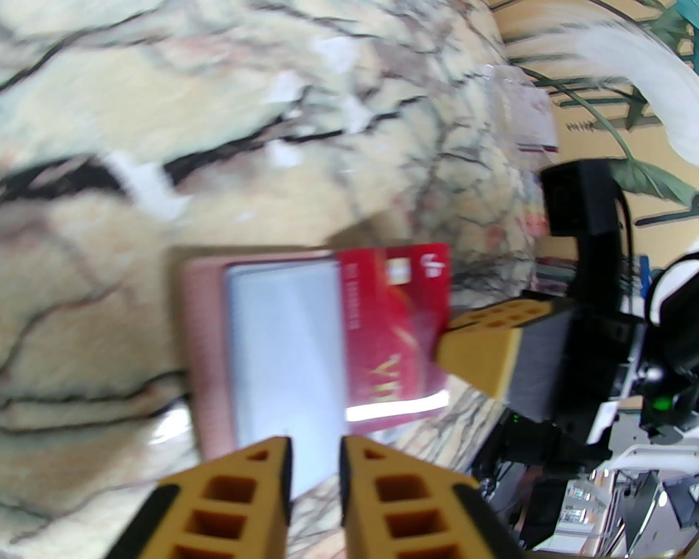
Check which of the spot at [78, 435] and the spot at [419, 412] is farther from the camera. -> I think the spot at [419, 412].
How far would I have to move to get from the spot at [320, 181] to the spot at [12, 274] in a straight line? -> 4.8 inches or so.
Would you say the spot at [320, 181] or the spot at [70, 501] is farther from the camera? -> Probably the spot at [320, 181].
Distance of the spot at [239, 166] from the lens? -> 4.9 inches, roughly.
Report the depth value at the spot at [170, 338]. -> It's roughly 4.1 inches from the lens.
